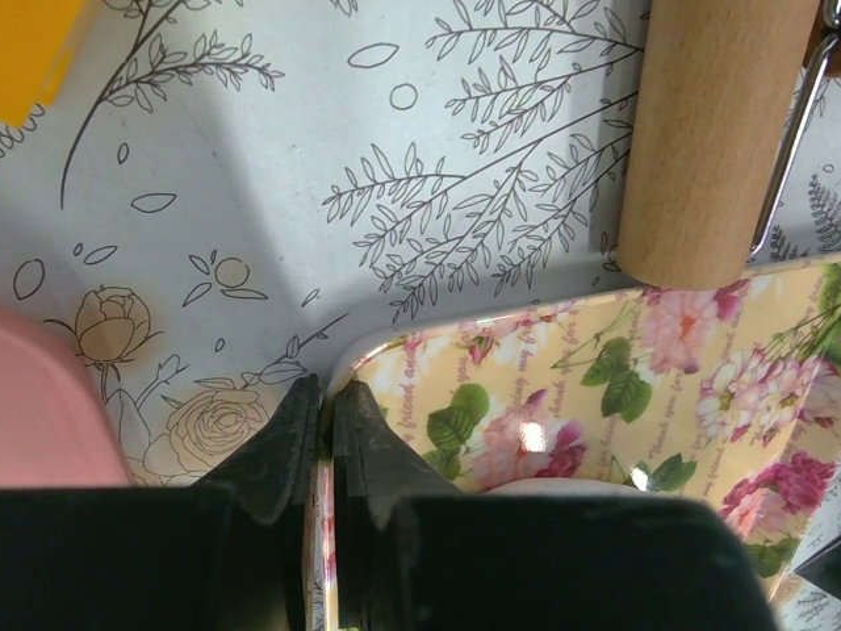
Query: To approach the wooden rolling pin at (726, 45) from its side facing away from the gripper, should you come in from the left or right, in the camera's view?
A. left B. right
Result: B.
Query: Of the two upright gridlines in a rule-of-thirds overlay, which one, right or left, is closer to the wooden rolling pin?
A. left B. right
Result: B.
